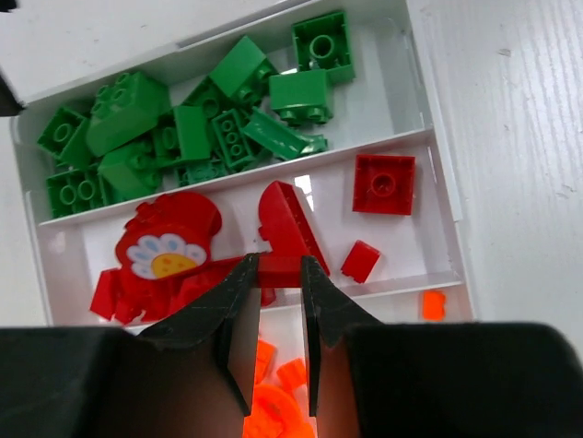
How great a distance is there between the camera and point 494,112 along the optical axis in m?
0.204

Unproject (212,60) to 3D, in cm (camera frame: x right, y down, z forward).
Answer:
(-4.9, -9.8, 22.3)

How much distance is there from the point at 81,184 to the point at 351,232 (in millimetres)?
186

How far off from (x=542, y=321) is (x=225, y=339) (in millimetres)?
206

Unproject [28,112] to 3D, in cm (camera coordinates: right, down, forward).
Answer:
(-18.1, -7.3, 24.7)

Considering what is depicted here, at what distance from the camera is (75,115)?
235mm

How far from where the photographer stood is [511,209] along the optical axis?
0.202 m

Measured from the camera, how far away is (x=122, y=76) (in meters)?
0.217

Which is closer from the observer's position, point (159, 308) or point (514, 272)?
point (514, 272)

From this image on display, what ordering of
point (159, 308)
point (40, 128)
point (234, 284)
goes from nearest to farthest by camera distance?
point (234, 284) → point (159, 308) → point (40, 128)

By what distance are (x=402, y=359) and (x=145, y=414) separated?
0.024 meters

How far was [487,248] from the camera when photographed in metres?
0.205

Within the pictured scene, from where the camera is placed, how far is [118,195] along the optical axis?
24.6cm

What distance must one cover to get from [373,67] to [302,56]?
0.044m

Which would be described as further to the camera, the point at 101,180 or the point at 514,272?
the point at 101,180

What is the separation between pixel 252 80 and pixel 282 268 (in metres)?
0.129

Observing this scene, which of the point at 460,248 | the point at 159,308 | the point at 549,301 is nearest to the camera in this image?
the point at 460,248

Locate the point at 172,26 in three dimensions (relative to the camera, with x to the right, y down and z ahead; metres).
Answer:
(-0.087, -0.140, 0.263)

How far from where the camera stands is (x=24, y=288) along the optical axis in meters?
0.306

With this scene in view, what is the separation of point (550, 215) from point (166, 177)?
23.1 cm

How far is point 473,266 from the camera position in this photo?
8.17 inches

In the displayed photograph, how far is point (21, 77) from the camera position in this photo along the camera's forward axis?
0.304 m
